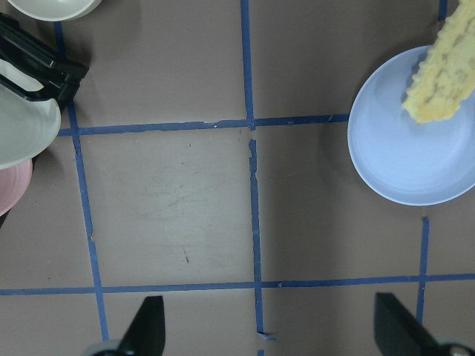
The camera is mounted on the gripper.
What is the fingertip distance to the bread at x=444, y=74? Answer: 37.2 centimeters
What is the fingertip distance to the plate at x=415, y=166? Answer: 38.2 centimeters
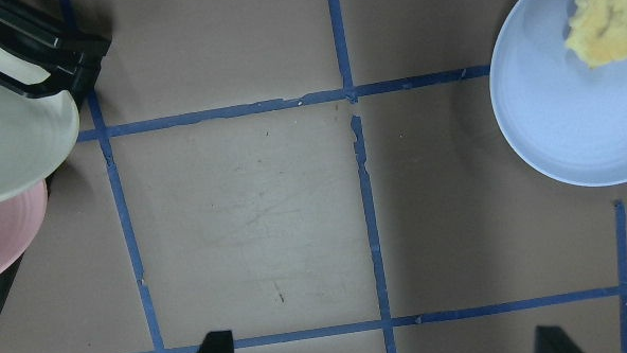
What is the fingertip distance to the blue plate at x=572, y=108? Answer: 36.5 centimeters
